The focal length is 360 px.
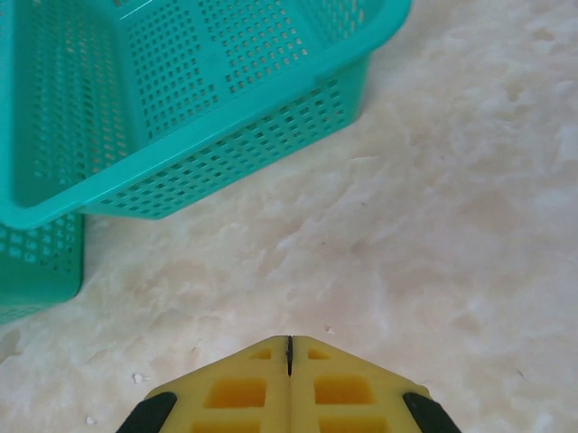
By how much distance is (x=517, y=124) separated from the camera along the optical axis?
23.0cm

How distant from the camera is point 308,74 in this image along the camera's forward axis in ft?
0.557

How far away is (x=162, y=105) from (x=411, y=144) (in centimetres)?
24.1

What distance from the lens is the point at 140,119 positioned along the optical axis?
348 millimetres

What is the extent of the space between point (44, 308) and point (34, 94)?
18.7 centimetres

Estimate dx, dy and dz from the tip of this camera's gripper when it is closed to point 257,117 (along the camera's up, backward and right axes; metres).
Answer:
(0.086, -0.083, -0.016)

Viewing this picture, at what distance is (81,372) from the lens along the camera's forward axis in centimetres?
28.7

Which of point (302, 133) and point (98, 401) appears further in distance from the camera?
point (98, 401)

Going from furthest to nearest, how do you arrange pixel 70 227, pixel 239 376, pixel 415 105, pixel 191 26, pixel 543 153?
pixel 191 26 → pixel 70 227 → pixel 415 105 → pixel 543 153 → pixel 239 376

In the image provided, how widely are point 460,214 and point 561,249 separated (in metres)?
0.056

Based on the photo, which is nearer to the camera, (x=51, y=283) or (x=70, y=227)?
(x=51, y=283)

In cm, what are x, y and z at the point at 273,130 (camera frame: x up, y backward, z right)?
(5.7, -22.4, -1.0)

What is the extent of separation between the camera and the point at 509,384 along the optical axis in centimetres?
18.7

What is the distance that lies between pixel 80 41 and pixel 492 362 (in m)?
0.429

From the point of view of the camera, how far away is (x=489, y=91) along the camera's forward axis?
0.244m

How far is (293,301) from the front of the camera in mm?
244

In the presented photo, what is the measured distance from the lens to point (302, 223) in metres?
0.261

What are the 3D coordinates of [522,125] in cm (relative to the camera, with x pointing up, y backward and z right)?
(6.2, -22.9, 15.2)

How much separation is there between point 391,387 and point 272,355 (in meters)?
0.027

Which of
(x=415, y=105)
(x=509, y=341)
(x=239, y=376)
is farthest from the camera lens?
(x=415, y=105)

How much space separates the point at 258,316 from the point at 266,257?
42 millimetres

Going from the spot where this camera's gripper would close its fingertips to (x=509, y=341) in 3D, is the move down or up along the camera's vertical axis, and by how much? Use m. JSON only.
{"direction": "down", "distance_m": 0.031}

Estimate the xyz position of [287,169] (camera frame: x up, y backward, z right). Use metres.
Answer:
(0.041, -0.281, -0.001)

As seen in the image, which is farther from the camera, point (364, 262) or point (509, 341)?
point (364, 262)

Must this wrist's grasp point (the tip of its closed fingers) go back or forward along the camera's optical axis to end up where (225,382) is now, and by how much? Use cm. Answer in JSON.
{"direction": "back", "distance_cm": 2.2}

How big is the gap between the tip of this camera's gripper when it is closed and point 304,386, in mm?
27

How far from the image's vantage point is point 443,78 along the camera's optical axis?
0.259 meters
